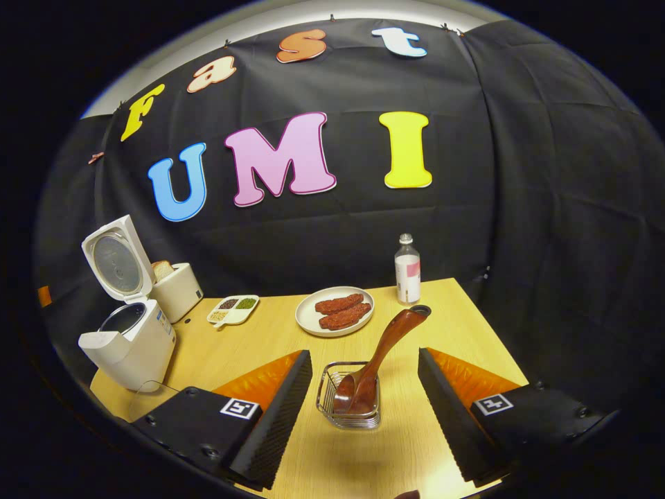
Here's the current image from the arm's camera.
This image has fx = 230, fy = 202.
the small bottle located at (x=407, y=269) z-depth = 0.461 meters
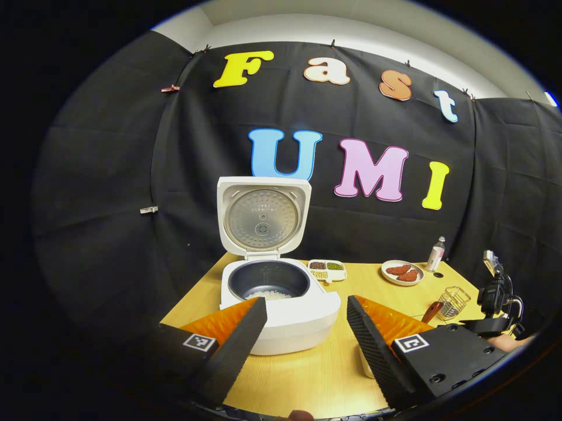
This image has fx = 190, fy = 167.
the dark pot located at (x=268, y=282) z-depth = 0.542 meters
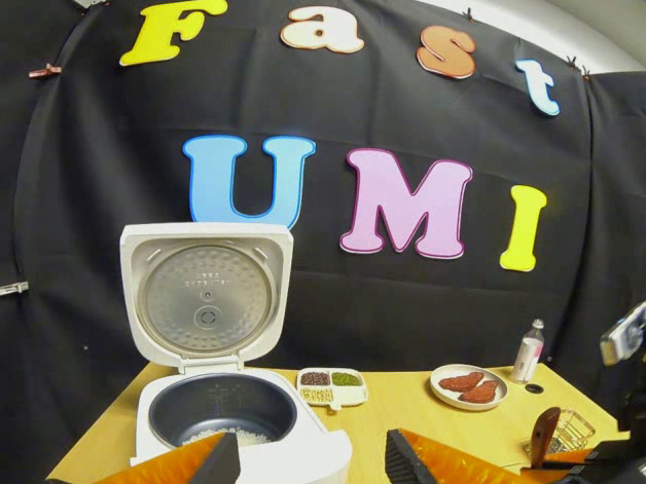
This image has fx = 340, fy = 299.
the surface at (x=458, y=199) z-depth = 0.850 meters
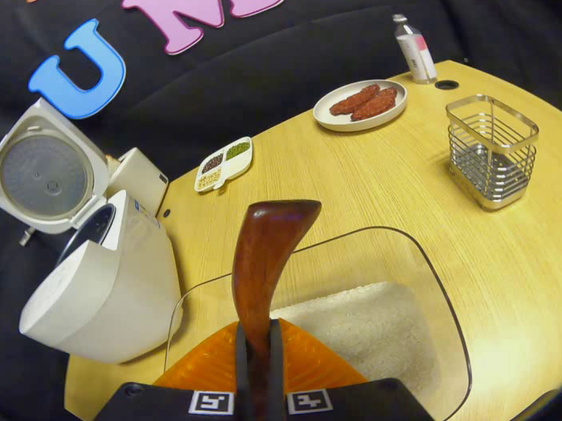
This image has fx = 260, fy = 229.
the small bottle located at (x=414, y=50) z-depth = 0.369 meters
